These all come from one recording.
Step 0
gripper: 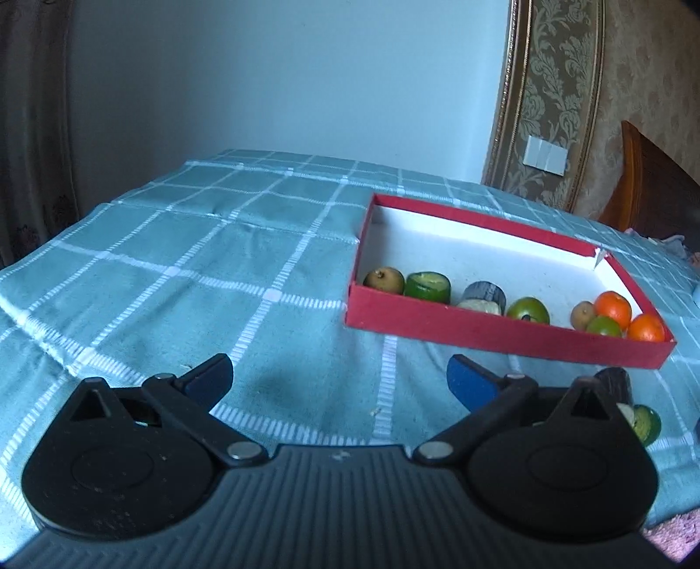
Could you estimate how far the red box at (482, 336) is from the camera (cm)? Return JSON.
{"result_cm": 19.5}

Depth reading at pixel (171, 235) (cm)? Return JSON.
{"result_cm": 28.9}

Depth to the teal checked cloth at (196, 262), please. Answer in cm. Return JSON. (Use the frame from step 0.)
{"result_cm": 25.6}

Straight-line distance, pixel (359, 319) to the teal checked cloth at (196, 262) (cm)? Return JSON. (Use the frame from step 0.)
{"result_cm": 14.8}

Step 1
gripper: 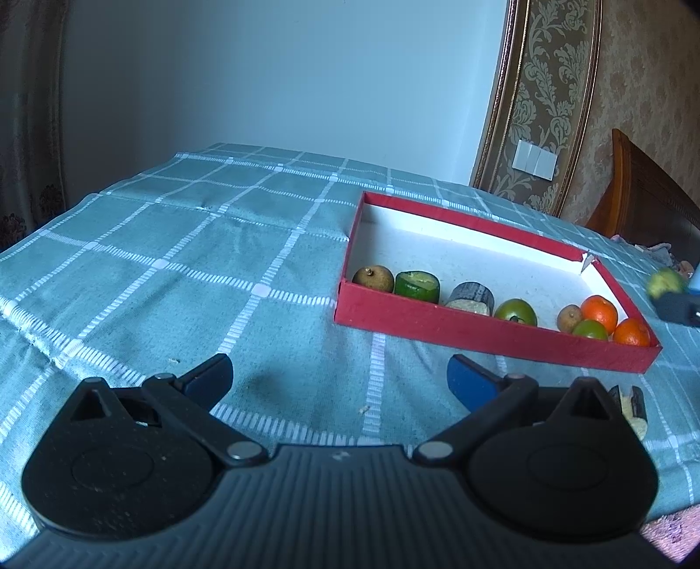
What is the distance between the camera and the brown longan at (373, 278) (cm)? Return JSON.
{"result_cm": 21.9}

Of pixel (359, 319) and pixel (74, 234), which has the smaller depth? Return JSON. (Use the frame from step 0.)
{"result": "pixel (359, 319)"}

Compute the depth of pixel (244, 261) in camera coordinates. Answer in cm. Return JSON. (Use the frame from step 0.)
{"result_cm": 26.7}

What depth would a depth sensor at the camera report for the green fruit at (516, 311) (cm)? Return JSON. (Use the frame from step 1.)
{"result_cm": 20.5}

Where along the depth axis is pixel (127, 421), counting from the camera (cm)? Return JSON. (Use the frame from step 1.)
{"result_cm": 6.1}

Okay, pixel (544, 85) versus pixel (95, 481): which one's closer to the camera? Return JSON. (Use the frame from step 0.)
{"result": "pixel (95, 481)"}

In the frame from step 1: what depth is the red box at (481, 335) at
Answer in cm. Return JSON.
{"result_cm": 19.7}

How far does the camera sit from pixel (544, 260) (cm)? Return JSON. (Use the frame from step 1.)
{"result_cm": 34.8}

